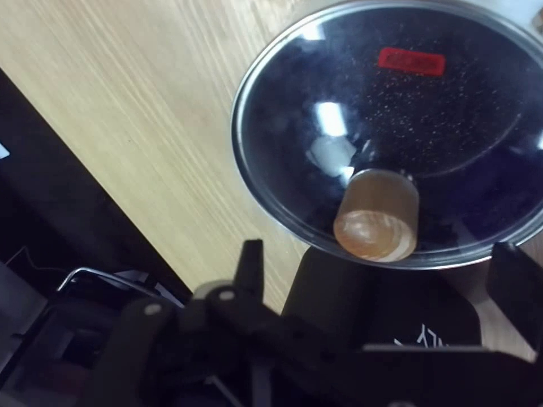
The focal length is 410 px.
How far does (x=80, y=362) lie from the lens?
157.2cm

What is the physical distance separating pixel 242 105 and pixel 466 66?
0.108 metres

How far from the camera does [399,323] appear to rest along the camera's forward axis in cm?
30.2

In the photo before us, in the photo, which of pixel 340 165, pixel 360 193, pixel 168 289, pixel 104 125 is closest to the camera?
pixel 360 193

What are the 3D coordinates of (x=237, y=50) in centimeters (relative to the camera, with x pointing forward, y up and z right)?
(29.2, 10.7, -2.3)

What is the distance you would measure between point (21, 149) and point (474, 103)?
2027 millimetres

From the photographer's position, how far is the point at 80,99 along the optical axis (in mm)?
378

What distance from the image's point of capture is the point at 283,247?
43.6cm

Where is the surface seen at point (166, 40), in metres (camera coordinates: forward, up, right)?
(0.307, 0.118, -0.076)

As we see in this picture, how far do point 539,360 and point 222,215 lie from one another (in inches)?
14.49

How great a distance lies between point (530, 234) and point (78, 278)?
5.528 feet

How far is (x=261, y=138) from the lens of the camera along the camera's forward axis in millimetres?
224

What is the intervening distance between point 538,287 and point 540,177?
7.9 centimetres

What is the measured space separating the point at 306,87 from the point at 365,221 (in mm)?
67

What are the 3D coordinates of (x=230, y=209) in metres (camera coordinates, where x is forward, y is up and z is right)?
(0.418, -0.006, -0.040)

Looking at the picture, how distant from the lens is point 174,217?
46.0cm

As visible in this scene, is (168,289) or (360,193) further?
(168,289)

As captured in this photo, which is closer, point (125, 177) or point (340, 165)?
point (340, 165)

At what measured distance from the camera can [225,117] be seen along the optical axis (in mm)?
339

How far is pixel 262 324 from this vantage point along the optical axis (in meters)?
0.096

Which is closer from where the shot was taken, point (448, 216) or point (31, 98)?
point (448, 216)

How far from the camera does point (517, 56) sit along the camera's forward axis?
14.3 cm

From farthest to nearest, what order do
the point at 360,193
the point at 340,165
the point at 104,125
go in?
the point at 104,125 > the point at 340,165 > the point at 360,193
